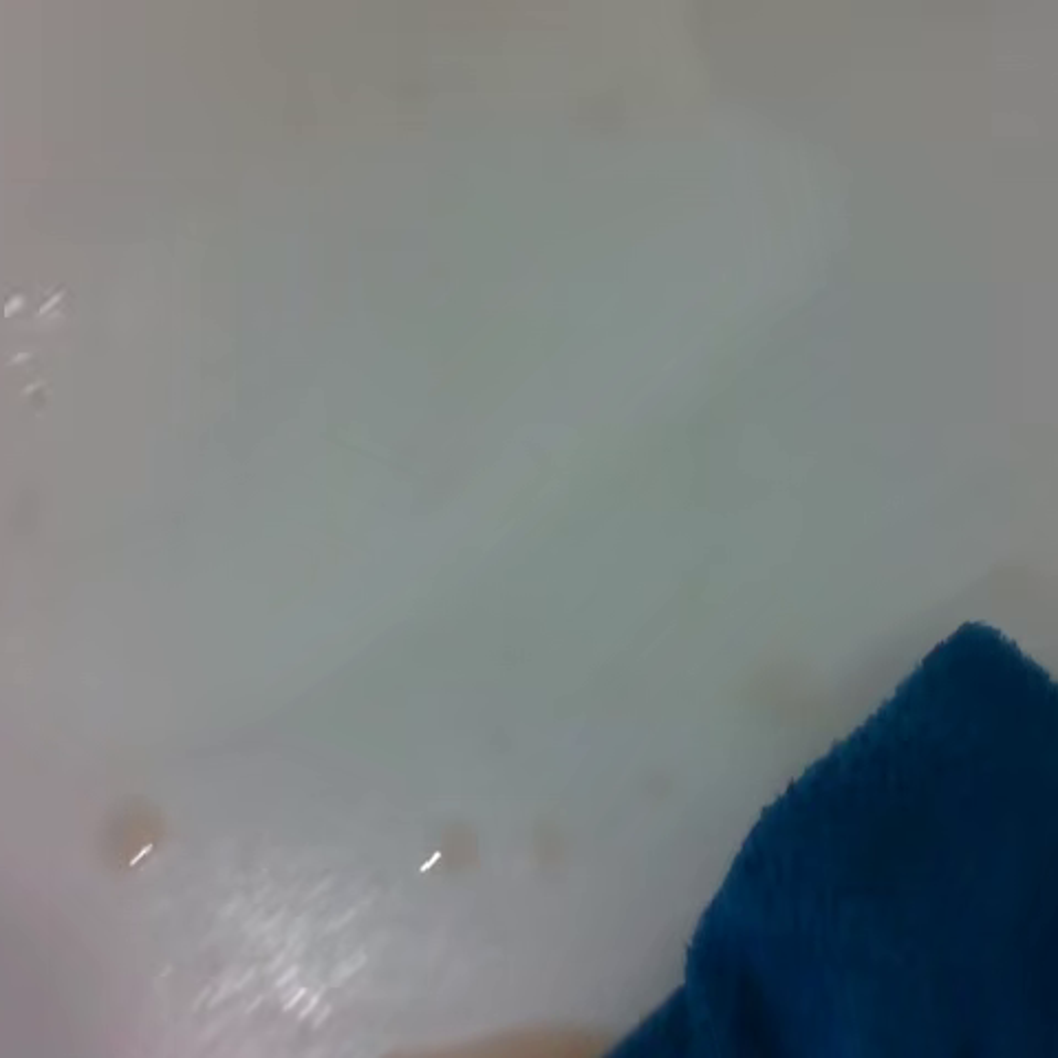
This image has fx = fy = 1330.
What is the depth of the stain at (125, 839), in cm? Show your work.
Physical size ~ 1.3 cm
Opposite edges: (105, 864), (155, 805)
Size in pixels = sqrt((155 - 105)**2 + (864 - 805)**2) = 77 px
Depth = focal length * physical size / size in pixels = 1330 * 1.3 / 77 = 22.5 cm
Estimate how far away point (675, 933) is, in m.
0.217
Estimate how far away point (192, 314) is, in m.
0.243
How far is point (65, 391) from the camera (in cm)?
24.4
